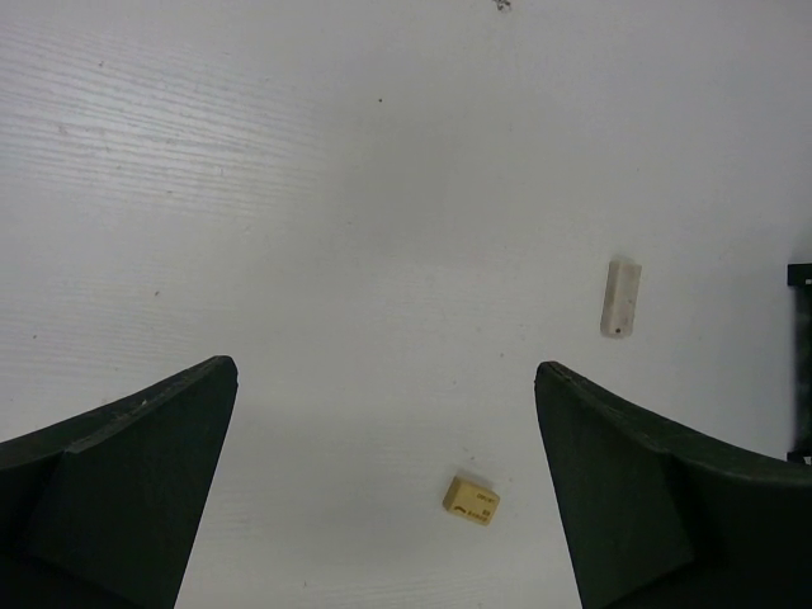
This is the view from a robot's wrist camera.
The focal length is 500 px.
How long is the beige eraser @ (471, 499)? Answer in a sentence.
Tip to tip, the beige eraser @ (471, 499) measures about 3.7 centimetres.
Along whichever side is longest, how long is the paler eraser block @ (621, 300)? Answer in a sentence.
The length of the paler eraser block @ (621, 300) is about 5.8 centimetres.
dist the beige eraser @ (471, 499) to the paler eraser block @ (621, 300)? Answer in a sentence.
The direct distance between the beige eraser @ (471, 499) and the paler eraser block @ (621, 300) works out to 17.8 centimetres.
Is the breadth of the beige eraser @ (471, 499) smaller than 5.1 centimetres?
Yep.
